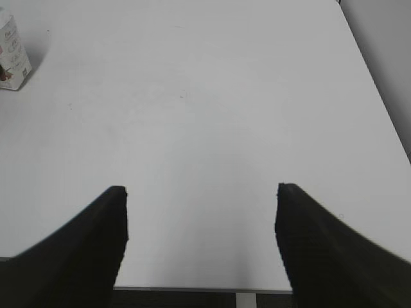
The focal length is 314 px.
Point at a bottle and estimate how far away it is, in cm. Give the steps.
Position in the image: (13, 54)
Opposite edges: (16, 22), (16, 90)
Apparent size = 90 − 22 = 68 px
True size ≈ 9.6 cm
Depth = focal length × true size / apparent size = 314 × 9.6 / 68 = 44.3 cm
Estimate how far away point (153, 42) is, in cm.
55.7
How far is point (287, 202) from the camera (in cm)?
10.8
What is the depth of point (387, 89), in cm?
55.1
